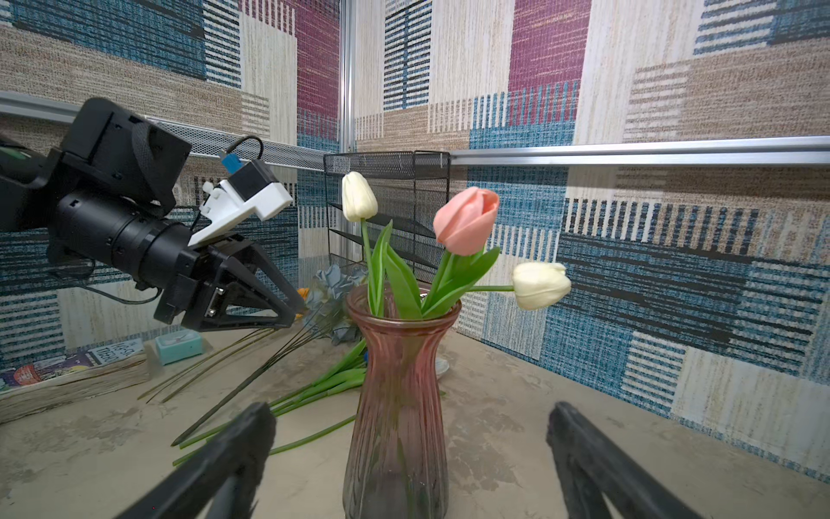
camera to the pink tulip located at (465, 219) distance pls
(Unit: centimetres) Roughly 16.8cm from the viewpoint.
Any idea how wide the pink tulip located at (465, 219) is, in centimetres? 3.3cm
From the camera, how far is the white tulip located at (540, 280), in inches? 8.7in from the camera.
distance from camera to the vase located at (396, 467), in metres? Maybe 0.249m.
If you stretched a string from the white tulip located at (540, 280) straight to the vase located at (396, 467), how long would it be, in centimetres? Around 19.0cm, point to point.
